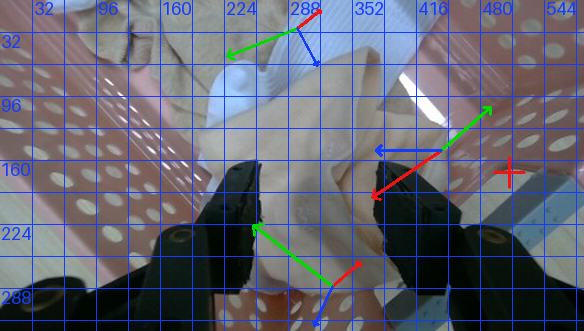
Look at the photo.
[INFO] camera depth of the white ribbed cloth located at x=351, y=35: 168 millimetres
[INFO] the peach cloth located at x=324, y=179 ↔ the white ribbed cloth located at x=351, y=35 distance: 90 millimetres
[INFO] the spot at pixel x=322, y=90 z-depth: 134 millimetres
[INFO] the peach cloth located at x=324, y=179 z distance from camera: 131 millimetres
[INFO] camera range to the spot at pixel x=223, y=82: 158 millimetres
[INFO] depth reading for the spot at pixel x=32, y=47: 178 millimetres
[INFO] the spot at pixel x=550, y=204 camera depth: 98 millimetres
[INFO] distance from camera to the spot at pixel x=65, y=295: 51 millimetres
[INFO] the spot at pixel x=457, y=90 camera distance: 175 millimetres
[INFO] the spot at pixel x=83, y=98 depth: 179 millimetres
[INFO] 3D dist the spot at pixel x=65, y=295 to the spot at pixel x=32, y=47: 195 millimetres
